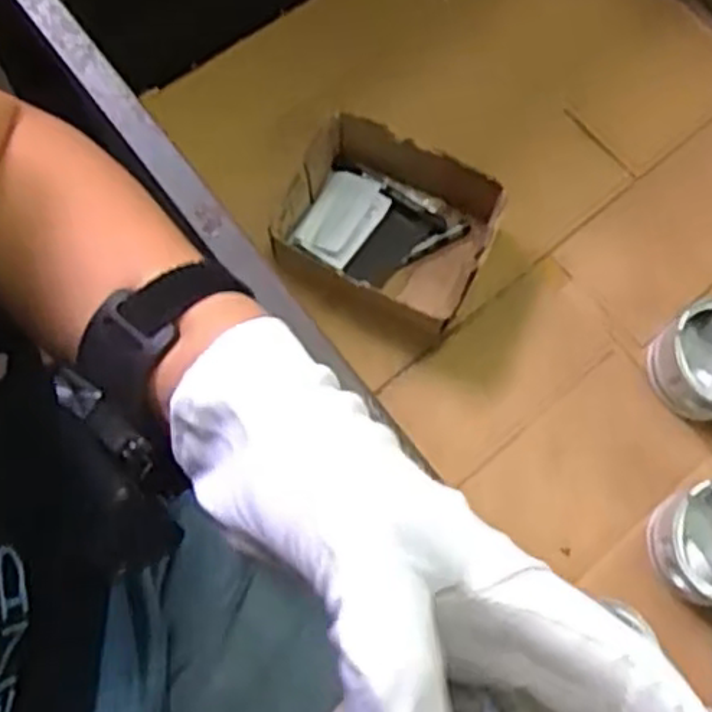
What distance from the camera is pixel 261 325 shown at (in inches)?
10.86

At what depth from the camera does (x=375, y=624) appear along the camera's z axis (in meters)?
0.21

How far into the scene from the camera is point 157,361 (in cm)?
28.5

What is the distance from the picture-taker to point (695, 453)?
86.9cm

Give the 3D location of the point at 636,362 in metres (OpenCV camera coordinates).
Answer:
(0.287, 0.001, 0.890)

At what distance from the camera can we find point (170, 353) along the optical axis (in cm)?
28.4

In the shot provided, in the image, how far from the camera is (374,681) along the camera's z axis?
201mm

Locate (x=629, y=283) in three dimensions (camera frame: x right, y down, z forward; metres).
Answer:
(0.290, -0.082, 0.910)

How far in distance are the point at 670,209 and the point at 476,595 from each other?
0.81 meters

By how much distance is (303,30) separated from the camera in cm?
98.5

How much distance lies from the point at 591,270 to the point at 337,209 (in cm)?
27.7

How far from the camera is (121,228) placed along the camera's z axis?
32.3 cm

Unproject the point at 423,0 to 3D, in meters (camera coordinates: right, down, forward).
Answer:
(0.080, -0.423, 0.976)

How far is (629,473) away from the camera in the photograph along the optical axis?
87.4 cm
